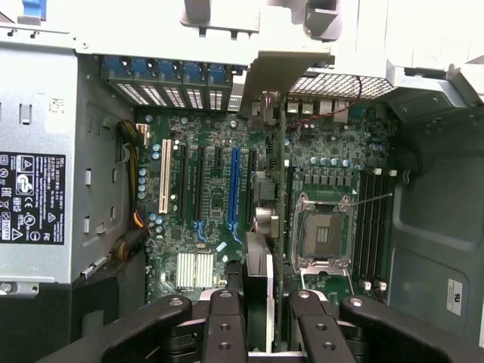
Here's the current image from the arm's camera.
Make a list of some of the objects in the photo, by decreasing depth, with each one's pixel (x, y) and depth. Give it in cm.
- black RAM slot: [374, 241], 38.0 cm
- black RAM slot: [367, 241], 38.0 cm
- black RAM slot: [389, 185], 37.8 cm
- black RAM slot: [366, 211], 37.8 cm
- black RAM slot: [364, 182], 37.6 cm
- black RAM slot: [290, 170], 36.4 cm
- blue expansion slot: [232, 219], 36.2 cm
- black RAM slot: [252, 153], 36.2 cm
- green motherboard: [203, 176], 35.9 cm
- black RAM slot: [218, 157], 35.8 cm
- black RAM slot: [201, 153], 35.6 cm
- black RAM slot: [184, 151], 34.9 cm
- white expansion slot: [166, 146], 34.2 cm

